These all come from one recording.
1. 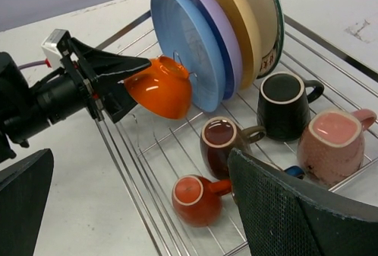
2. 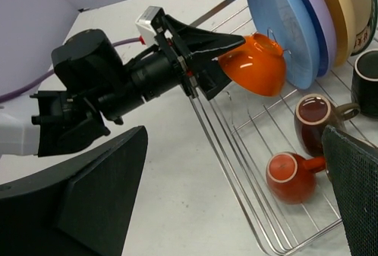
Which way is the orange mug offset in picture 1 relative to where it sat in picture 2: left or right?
left
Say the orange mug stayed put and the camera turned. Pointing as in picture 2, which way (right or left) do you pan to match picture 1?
right
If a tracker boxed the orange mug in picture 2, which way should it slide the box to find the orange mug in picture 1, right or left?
left
